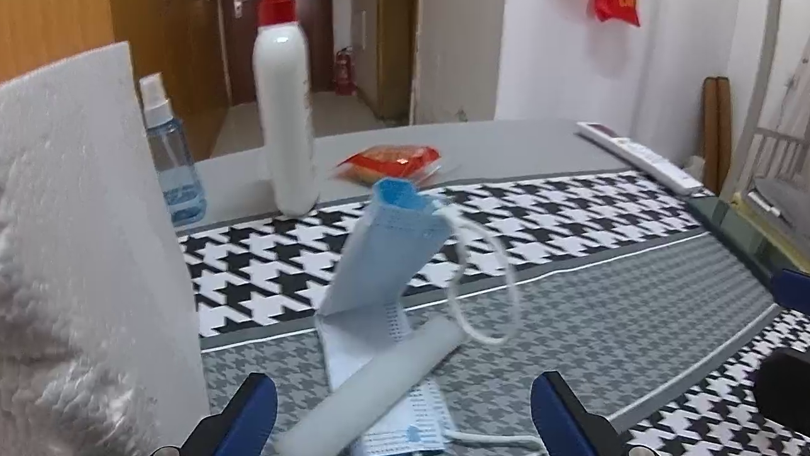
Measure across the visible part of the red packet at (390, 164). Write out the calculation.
True span ≈ 9.2 cm
Edge pixels: (337, 168), (438, 161)
Span in pixels = √((438 - 337)² + (168 - 161)²) = 101 px
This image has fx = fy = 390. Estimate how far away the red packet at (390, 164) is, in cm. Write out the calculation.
Distance from the camera = focal length · true span / span in pixels = 390 · 9.2 / 101 = 35.5 cm
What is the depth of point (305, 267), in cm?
24.8
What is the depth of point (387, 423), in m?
0.157
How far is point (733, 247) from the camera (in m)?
0.269
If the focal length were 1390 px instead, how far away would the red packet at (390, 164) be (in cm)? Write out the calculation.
Distance from the camera = focal length · true span / span in pixels = 1390 · 9.2 / 101 = 126.6 cm
